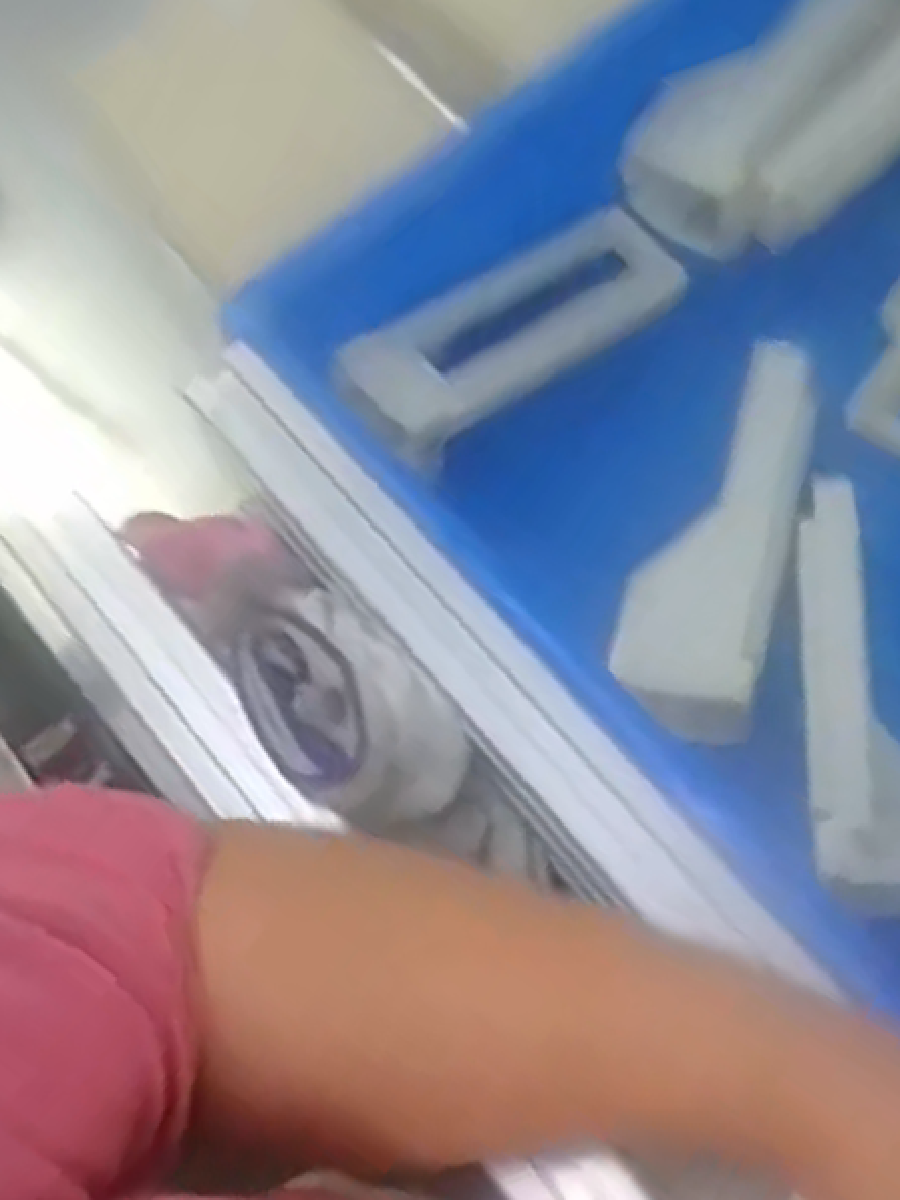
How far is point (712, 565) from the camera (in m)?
0.539
